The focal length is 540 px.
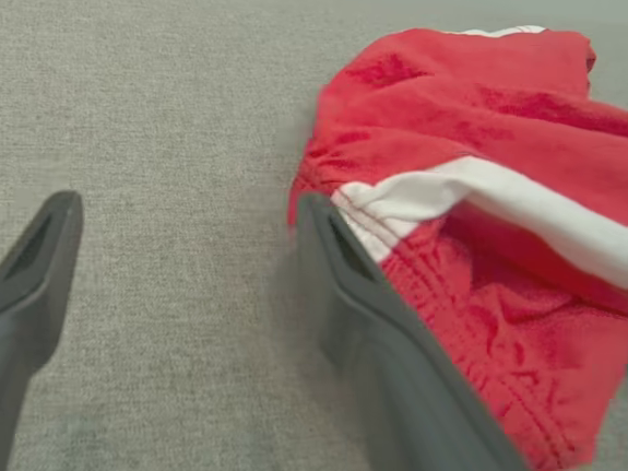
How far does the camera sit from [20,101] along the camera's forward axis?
211 mm

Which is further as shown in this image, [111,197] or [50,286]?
[111,197]

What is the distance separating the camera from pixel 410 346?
3.12 inches

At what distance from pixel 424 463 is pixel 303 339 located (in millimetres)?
118

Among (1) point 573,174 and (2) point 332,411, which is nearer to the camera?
(2) point 332,411

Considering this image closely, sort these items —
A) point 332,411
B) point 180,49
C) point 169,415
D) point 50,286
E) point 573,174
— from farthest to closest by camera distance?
1. point 180,49
2. point 573,174
3. point 332,411
4. point 169,415
5. point 50,286

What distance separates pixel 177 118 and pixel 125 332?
0.371ft

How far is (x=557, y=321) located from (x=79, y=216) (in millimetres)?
153

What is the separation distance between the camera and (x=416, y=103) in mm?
212

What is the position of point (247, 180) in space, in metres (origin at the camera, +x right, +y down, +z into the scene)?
(-0.027, -0.023, 0.224)

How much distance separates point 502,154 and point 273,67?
0.14m

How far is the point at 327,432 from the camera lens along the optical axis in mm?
170

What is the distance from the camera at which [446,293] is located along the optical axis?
0.18 meters

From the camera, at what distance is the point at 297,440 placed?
0.540 ft

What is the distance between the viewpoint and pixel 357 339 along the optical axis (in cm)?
8.4

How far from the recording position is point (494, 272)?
193 millimetres

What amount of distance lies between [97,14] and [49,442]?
0.803 ft

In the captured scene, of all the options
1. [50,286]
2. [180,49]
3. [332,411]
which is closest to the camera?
[50,286]

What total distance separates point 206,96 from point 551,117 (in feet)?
0.48

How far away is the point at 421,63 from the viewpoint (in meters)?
0.27

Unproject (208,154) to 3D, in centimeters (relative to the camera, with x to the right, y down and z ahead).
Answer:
(-4.5, -3.5, 22.6)

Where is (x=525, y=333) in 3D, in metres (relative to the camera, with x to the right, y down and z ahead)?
(0.063, 0.029, 0.187)

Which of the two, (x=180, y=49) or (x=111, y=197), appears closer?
(x=111, y=197)
